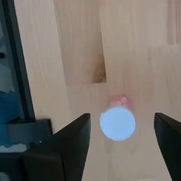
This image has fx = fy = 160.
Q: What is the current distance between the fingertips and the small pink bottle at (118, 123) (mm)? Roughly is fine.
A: 15 millimetres
